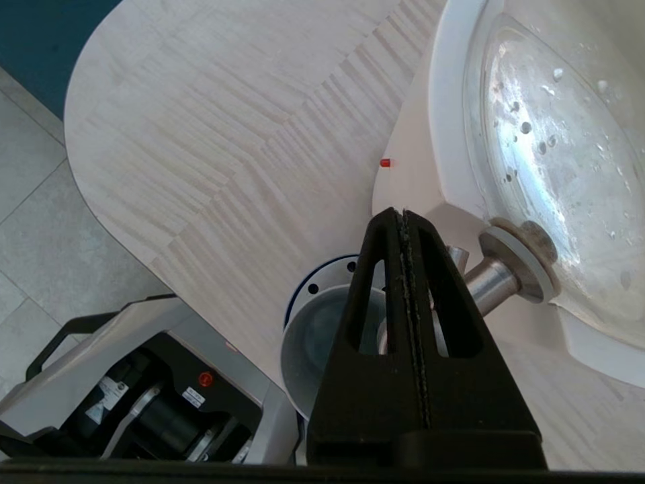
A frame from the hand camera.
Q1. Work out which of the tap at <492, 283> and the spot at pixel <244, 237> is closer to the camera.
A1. The tap at <492, 283>.

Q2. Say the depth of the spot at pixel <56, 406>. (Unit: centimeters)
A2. Approximately 88.5 cm.

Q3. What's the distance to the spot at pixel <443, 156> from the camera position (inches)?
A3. Approximately 6.0 in.

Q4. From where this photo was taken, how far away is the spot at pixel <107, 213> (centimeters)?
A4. Approximately 39.2 cm.

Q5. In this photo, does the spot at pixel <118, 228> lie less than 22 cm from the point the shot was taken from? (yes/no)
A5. No.

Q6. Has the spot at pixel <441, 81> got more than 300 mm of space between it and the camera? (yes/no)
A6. No.

